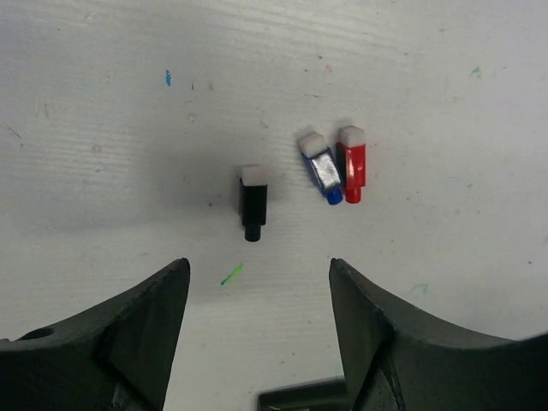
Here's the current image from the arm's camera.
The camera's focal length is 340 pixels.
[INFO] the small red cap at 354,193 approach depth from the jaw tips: 0.05 m
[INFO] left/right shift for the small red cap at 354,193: right: 0.05 m
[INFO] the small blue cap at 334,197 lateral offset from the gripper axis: right: 0.04 m
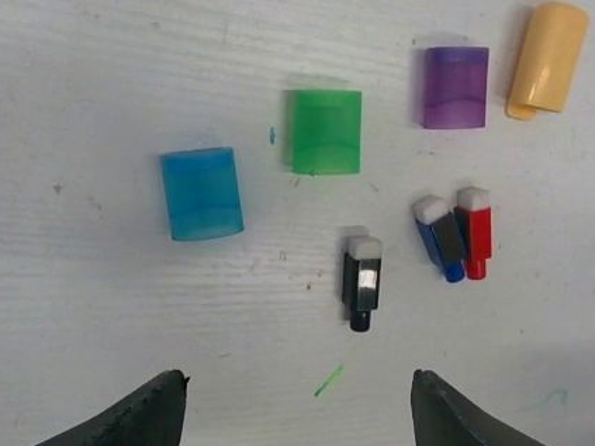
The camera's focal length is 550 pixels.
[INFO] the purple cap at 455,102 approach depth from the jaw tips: 0.11 m
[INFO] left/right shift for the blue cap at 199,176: left: 0.04 m
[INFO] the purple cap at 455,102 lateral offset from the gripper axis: right: 0.06 m
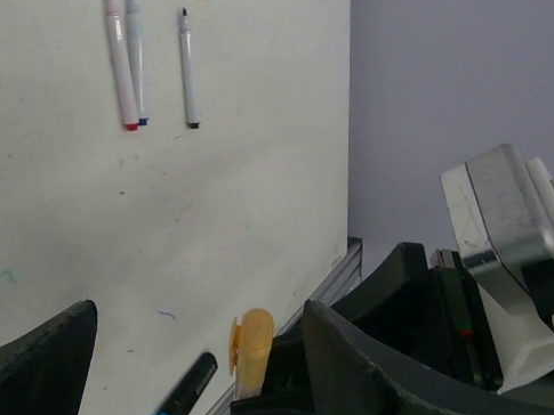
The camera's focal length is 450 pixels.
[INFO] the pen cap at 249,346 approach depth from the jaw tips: 0.01 m
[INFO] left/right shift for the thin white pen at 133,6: left: 0.05 m
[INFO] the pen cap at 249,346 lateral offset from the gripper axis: right: 0.02 m
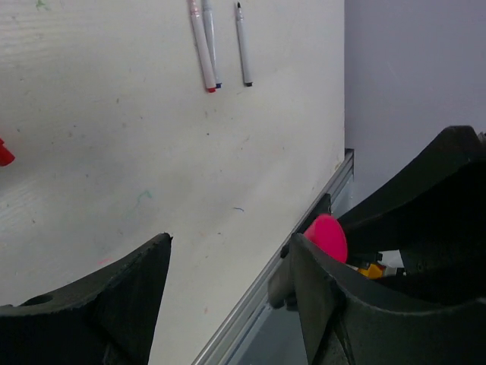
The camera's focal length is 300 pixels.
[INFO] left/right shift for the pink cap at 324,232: right: 0.04 m
